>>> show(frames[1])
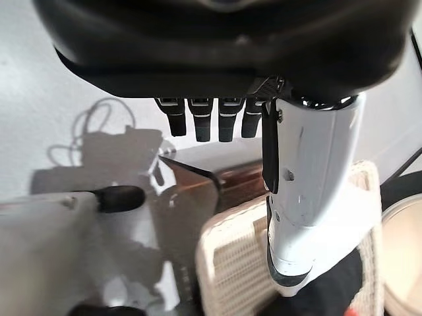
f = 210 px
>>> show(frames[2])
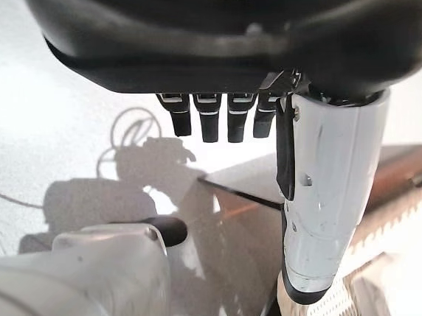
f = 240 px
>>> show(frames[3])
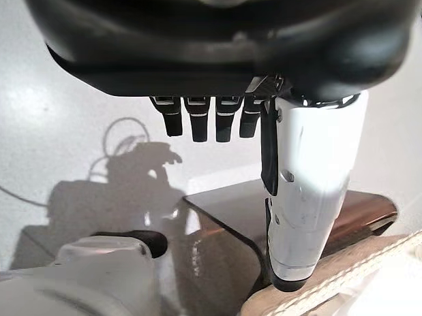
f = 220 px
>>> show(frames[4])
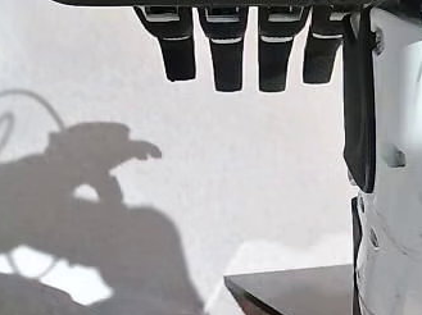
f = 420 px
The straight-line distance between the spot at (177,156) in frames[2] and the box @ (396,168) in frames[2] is 0.467 meters.
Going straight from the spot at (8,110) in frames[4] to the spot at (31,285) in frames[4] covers 0.238 meters.
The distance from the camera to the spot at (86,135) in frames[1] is 0.577 meters.
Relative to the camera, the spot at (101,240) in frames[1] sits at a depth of 0.581 meters.
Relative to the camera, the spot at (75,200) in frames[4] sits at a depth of 0.622 meters.
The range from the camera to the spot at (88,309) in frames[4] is 0.607 meters.
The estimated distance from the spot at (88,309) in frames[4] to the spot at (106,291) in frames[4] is 0.029 meters.
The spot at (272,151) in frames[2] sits 0.692 meters from the camera.
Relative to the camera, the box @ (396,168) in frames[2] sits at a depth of 0.321 meters.
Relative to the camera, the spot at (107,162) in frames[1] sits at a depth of 0.595 meters.
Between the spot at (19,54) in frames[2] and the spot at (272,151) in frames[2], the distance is 0.670 meters.
